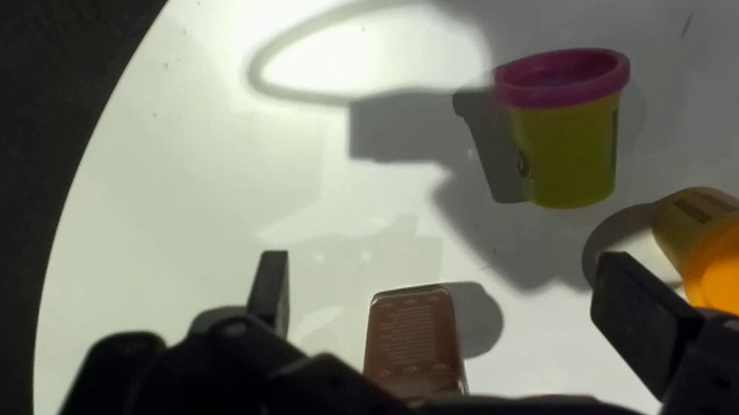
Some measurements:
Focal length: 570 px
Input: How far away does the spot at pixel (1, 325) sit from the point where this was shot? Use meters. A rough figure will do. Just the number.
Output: 1.03
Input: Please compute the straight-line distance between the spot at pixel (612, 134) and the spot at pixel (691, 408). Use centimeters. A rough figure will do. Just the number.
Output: 16
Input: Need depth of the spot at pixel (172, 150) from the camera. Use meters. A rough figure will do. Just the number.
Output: 0.28
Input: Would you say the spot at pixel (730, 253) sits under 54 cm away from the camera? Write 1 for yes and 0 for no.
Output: 1
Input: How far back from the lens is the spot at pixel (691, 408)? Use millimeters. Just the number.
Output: 89
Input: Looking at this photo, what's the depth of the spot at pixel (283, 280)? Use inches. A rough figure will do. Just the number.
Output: 5
